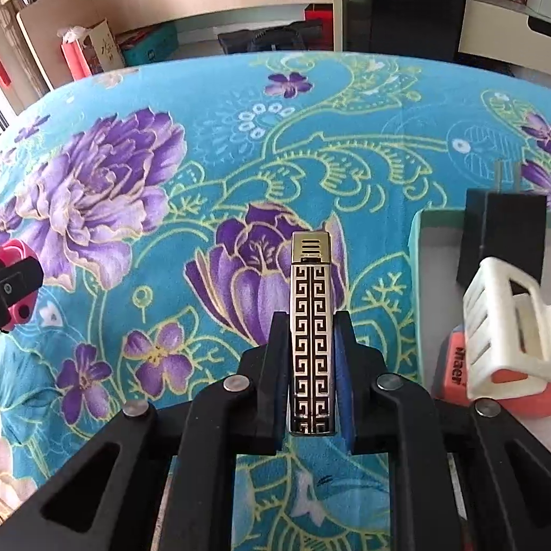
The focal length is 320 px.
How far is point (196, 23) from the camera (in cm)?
132.9
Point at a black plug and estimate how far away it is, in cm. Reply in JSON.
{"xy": [502, 234], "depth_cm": 12.9}
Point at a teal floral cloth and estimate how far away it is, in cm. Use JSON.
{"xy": [202, 192], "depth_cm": 20.9}
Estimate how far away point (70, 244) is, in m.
0.195
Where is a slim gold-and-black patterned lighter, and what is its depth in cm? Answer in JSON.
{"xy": [312, 287], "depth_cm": 12.0}
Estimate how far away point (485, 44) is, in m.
0.927
